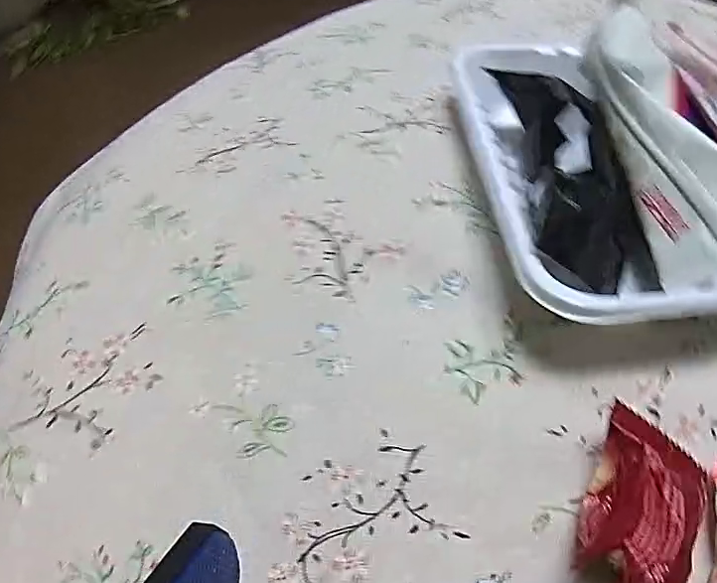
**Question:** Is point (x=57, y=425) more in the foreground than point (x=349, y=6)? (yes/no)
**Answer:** Yes.

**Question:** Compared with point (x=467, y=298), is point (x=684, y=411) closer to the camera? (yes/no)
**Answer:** Yes.

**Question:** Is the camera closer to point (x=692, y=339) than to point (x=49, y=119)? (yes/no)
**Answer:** Yes.

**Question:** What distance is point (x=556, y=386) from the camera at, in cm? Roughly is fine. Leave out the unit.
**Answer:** 22

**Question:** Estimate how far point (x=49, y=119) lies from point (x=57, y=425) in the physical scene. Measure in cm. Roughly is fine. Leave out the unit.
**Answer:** 153

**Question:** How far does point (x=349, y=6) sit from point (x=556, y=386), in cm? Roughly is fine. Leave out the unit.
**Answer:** 174

